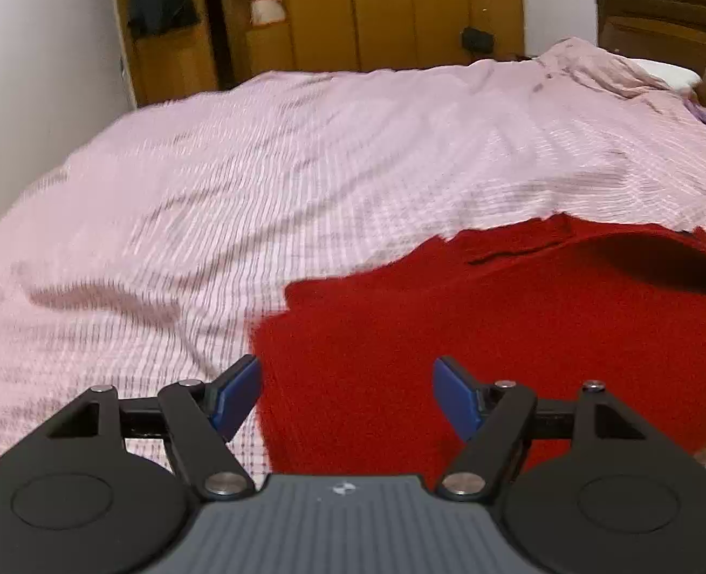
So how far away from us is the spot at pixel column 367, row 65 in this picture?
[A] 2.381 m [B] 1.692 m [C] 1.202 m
A

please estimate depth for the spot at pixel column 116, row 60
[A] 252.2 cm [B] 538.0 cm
A

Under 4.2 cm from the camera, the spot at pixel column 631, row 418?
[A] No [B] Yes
A

